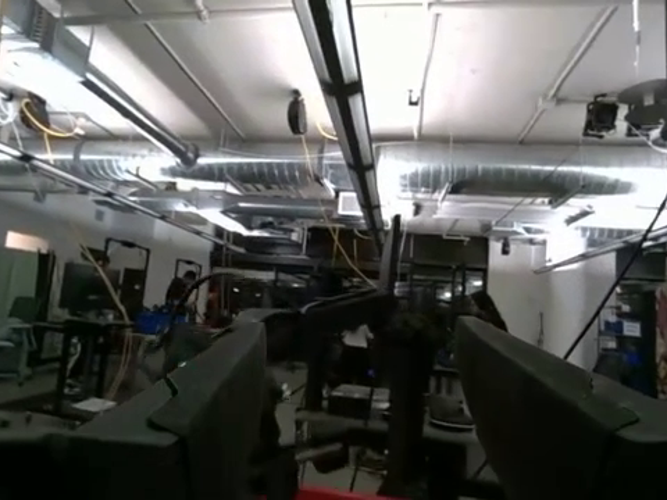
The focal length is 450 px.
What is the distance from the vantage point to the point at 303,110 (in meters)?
3.747

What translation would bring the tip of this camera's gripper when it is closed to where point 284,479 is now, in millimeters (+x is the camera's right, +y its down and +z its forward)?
(-49, 182, 280)

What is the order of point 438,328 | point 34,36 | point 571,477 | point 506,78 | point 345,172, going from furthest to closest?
point 345,172
point 506,78
point 34,36
point 438,328
point 571,477

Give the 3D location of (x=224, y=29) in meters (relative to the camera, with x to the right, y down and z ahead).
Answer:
(-0.736, -1.479, 2.989)

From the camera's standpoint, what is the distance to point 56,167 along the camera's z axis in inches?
174.77

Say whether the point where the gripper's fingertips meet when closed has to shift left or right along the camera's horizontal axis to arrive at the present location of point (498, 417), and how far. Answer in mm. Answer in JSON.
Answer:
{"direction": "right", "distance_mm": 25}

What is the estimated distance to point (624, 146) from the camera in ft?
12.643

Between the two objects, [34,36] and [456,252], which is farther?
[456,252]

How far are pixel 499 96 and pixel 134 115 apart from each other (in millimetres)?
2955

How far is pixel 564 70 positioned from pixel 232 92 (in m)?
2.495

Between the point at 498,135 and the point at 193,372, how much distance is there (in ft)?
14.515

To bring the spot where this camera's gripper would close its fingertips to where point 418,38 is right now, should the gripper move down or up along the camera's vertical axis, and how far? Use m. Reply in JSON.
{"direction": "up", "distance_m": 1.426}

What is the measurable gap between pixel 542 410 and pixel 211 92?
4018mm

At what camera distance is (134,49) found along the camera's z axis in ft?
10.595

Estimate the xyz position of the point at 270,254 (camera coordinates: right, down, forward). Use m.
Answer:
(-0.768, 0.059, 5.393)

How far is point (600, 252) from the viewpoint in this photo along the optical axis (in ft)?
17.330

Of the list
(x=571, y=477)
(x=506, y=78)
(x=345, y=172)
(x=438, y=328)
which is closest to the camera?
(x=571, y=477)

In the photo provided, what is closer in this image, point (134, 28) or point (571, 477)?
point (571, 477)

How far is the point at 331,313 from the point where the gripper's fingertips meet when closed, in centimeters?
43.3

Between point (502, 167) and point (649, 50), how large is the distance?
52.62 inches

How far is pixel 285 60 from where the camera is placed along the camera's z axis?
3265 mm

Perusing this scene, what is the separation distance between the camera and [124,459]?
45 millimetres

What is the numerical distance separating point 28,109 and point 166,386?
15.644 ft

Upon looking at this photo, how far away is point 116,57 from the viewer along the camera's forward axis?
332.8 centimetres

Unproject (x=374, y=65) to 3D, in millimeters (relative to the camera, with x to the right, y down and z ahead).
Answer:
(295, -1347, 3310)

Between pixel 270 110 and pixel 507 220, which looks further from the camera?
pixel 507 220

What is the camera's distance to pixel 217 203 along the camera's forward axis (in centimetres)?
536.2
